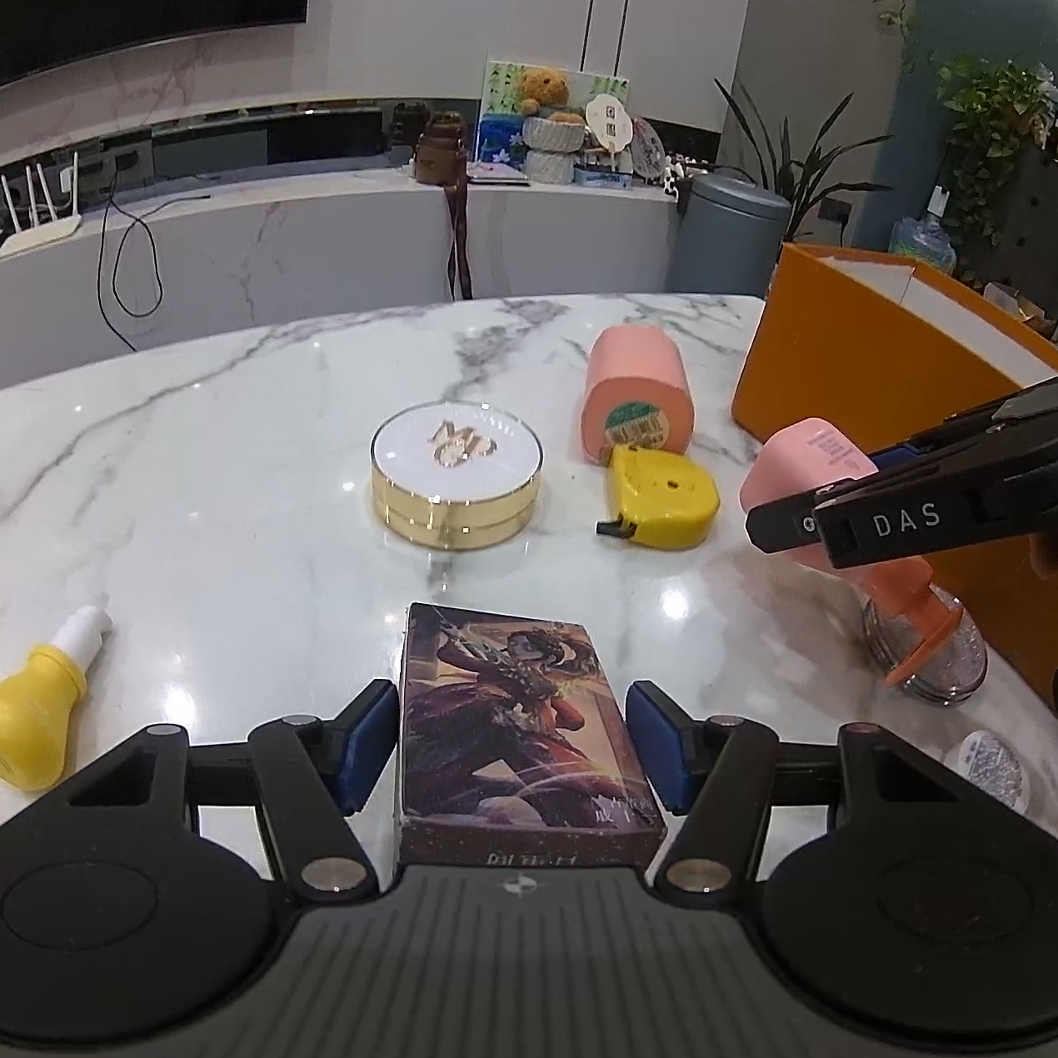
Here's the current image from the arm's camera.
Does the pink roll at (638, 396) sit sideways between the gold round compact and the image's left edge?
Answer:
no
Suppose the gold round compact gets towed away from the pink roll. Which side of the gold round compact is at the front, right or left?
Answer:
left
